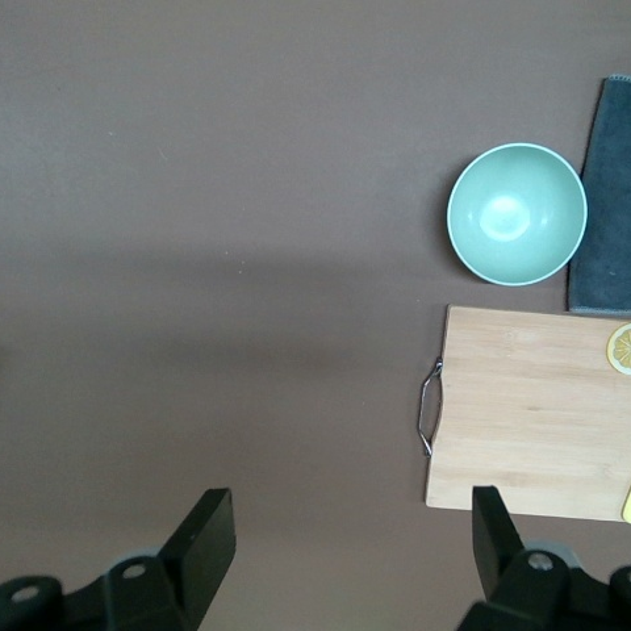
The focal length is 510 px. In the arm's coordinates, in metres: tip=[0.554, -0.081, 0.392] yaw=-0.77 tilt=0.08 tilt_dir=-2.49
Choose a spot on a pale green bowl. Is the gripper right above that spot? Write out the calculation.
Pale green bowl: pixel (518, 213)
Where the gripper would land: (377, 303)
Offset right in the image ≈ 0.146 m
Offset up in the image ≈ 0.094 m
Image right, in the arm's axes = (cos(yaw), sin(yaw)) = (cos(-0.77), sin(-0.77)) = (0.718, -0.696)
Image up, in the arm's axes = (-sin(yaw), cos(yaw)) = (0.696, 0.718)
Move = offset right × image right + offset up × image up = 0.146 × (0.718, -0.696) + 0.094 × (0.696, 0.718) = (0.170, -0.034) m
Goal = tip + move = (0.554, -0.081) + (0.170, -0.034) = (0.724, -0.115) m
Distance to move = √(0.170² + (-0.034)²) = 0.173 m
Lined up (within 0.02 m)? 0.173 ≥ 0.02, so no
